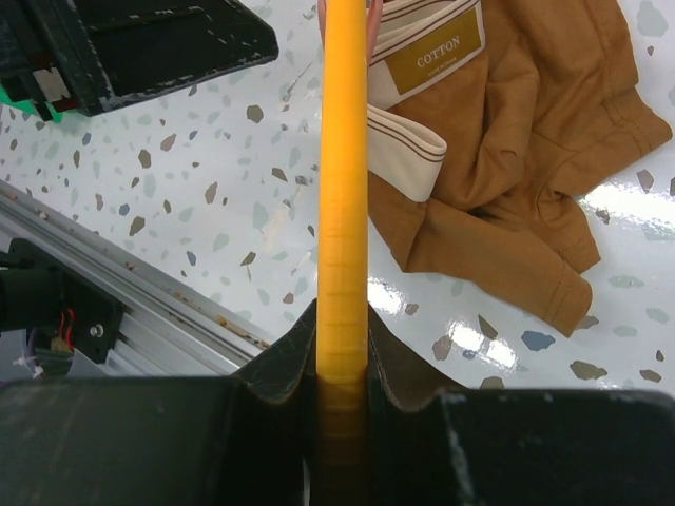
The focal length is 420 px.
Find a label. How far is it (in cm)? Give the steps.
Location: (418, 62)
Edges: (392, 78), (477, 27)
Span in pixels = √((477 − 392)² + (78 − 27)²) = 99 px
Actual span ≈ 5.8 cm
Depth = focal length × actual span / span in pixels = 420 × 5.8 / 99 = 24.6 cm
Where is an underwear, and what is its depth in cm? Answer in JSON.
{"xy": [512, 97], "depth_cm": 24.5}
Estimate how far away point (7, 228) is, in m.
0.510
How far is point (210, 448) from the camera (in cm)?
3.3
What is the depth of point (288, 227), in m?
0.338
